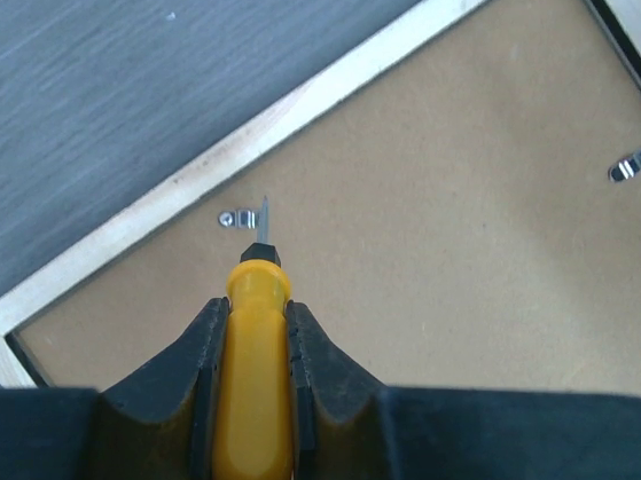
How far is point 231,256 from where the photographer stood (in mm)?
231

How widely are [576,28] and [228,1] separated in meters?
0.159

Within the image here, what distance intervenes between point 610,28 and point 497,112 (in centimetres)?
6.2

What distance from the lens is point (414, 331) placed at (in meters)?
0.240

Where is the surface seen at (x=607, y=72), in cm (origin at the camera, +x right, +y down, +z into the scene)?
(12.9, -7.6, 24.2)

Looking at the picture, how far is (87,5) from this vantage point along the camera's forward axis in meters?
0.226

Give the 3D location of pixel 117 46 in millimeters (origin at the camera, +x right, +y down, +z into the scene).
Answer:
(-97, -93, 229)

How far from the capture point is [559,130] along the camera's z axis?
0.790ft

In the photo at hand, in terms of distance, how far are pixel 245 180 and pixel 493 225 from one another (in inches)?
4.60

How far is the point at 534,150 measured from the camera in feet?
0.788

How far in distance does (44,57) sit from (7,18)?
0.084 feet

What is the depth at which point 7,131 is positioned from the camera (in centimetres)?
22.6

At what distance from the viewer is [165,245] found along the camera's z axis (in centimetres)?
22.8

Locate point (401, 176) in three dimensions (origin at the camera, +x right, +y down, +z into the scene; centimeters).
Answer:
(3.7, -2.9, 23.6)

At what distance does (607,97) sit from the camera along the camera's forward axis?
0.795 feet

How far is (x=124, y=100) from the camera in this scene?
0.755 ft

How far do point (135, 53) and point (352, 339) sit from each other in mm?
171

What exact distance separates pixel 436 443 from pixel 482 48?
0.236 m

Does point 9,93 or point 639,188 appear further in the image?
point 639,188
